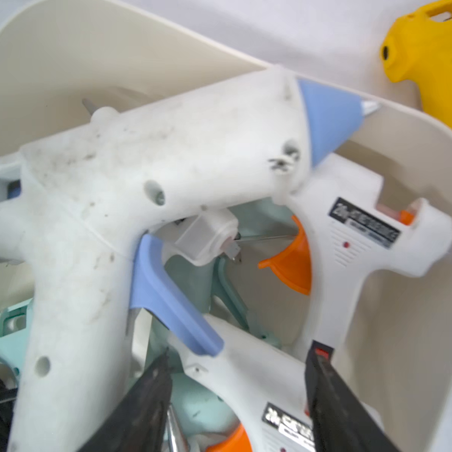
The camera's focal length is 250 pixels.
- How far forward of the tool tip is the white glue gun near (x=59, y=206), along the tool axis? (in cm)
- 2.3 centimetres.
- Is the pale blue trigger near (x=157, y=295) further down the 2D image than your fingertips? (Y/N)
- N.
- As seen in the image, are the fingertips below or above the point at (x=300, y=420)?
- In the image, the fingertips are above the point at (x=300, y=420).
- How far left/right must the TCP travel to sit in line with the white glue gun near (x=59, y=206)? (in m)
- Close to 0.067 metres to the left.
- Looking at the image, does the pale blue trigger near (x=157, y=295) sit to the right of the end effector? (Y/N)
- N.
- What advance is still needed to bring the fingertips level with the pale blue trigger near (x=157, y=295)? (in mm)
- 14 millimetres forward.
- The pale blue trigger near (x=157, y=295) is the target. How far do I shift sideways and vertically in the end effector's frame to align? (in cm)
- Go 3.3 centimetres to the left and 2.1 centimetres up.
